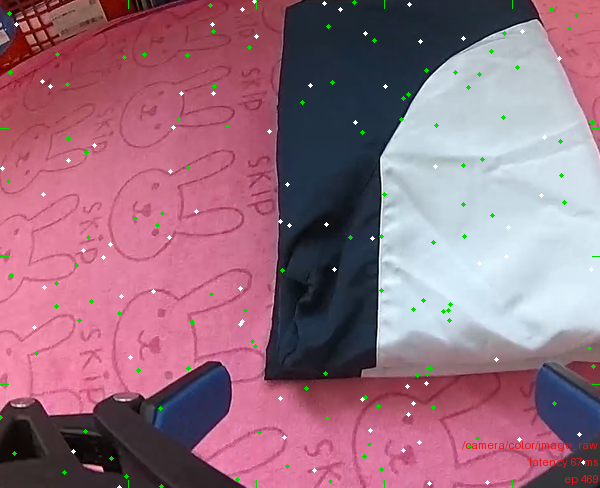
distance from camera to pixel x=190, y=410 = 111 mm.
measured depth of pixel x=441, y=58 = 333 mm.
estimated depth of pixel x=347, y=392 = 267 mm.
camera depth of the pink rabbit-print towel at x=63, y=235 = 333 mm.
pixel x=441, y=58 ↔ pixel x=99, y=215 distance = 283 mm.
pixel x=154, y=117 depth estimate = 378 mm.
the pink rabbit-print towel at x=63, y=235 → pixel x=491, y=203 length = 308 mm.
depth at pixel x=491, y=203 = 290 mm.
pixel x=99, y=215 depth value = 338 mm.
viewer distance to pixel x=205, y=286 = 305 mm.
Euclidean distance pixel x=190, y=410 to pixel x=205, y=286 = 197 mm.
